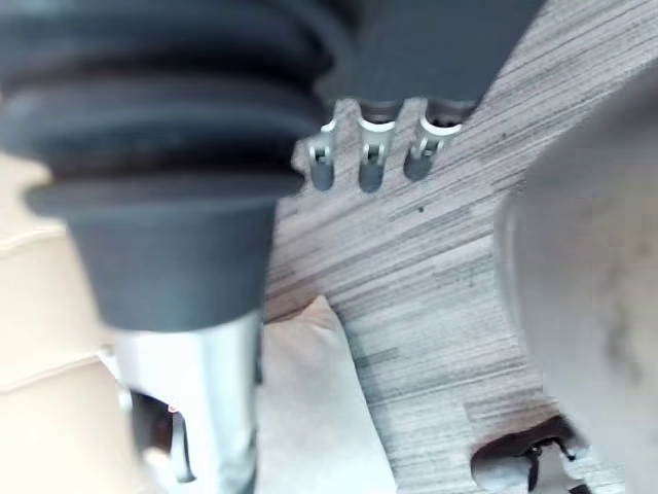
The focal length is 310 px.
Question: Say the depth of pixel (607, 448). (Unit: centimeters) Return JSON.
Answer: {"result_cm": 9.8}

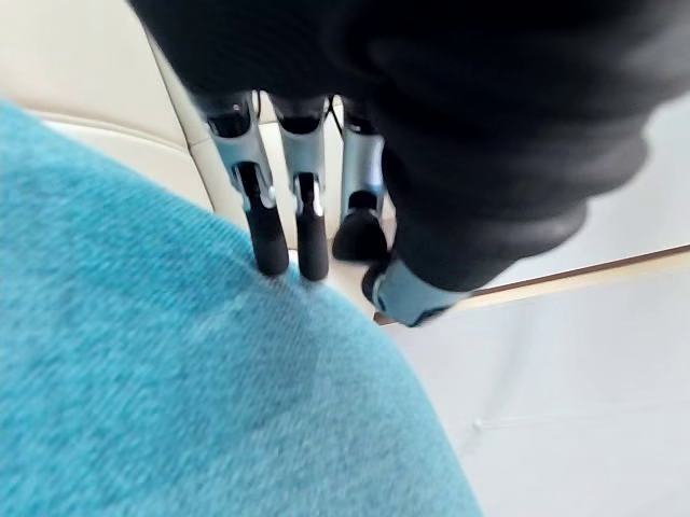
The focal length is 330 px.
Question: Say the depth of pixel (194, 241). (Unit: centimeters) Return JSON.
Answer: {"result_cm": 11.5}

